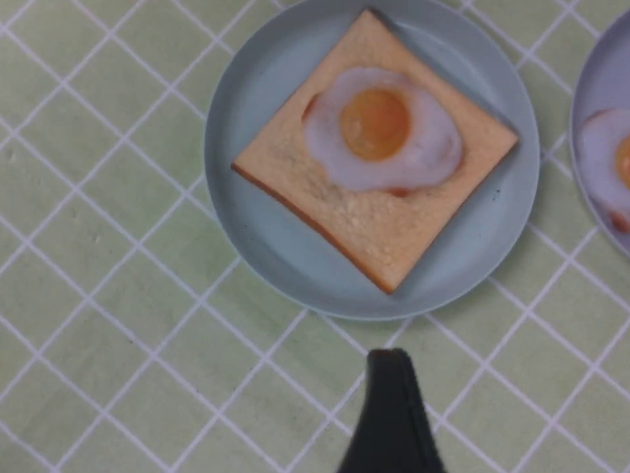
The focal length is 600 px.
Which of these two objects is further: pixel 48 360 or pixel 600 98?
pixel 600 98

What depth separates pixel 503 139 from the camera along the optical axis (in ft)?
1.12

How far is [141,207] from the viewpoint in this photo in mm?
342

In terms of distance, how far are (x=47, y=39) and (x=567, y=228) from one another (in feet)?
1.06

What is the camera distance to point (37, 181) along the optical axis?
0.34 m

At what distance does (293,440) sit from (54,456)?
0.426ft

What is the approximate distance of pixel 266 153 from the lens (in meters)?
0.33

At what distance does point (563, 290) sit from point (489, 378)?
6.7cm

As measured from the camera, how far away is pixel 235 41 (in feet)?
1.18

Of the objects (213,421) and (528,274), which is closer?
(213,421)

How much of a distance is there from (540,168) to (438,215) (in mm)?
76

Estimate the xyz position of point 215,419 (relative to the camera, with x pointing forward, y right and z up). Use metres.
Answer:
(0.329, -0.055, -0.101)

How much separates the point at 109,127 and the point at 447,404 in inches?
9.81

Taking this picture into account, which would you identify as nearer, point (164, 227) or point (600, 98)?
point (164, 227)

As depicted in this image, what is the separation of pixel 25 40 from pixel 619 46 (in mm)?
350

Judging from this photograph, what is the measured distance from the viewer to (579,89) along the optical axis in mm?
357

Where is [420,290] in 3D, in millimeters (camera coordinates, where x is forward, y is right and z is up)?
(342, 59, -30)

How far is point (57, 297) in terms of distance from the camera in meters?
0.33

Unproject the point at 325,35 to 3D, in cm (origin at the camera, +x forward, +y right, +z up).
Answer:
(36.1, 0.6, 11.8)

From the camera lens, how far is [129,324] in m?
0.33

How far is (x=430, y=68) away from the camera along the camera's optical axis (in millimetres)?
365
